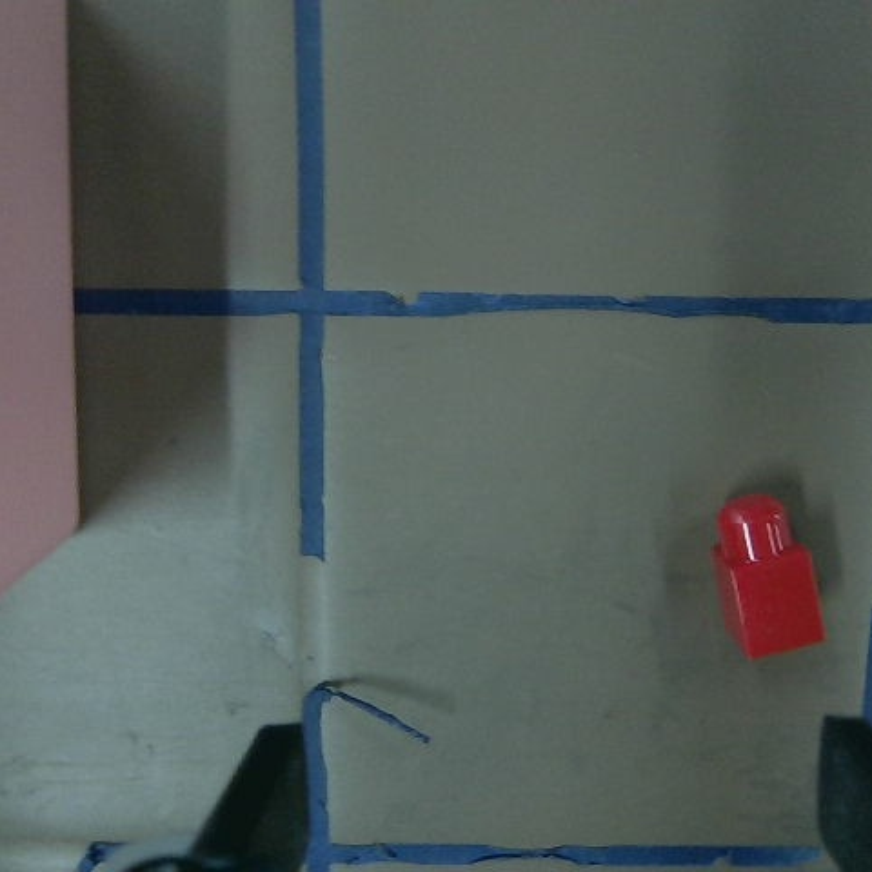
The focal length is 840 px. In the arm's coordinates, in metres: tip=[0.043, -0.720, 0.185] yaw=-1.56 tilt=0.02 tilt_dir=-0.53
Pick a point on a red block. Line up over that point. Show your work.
Red block: pixel (765, 571)
Where the gripper would land: (522, 533)
Gap right in the image ≈ 0.090 m
Gap up in the image ≈ -0.010 m
Image right, in the arm's axes = (cos(yaw), sin(yaw)) = (cos(-1.56), sin(-1.56)) = (0.011, -1.000)
Image up, in the arm's axes = (-sin(yaw), cos(yaw)) = (1.000, 0.011)
Move = gap right × image right + gap up × image up = 0.090 × (0.011, -1.000) + (-0.010) × (1.000, 0.011) = (-0.009, -0.090) m
Goal = tip + move = (0.043, -0.720) + (-0.009, -0.090) = (0.034, -0.810) m
Distance to move = √((-0.009)² + (-0.090)²) = 0.090 m
Lined up before the move (within 0.02 m)? 0.090 ≥ 0.02, so no
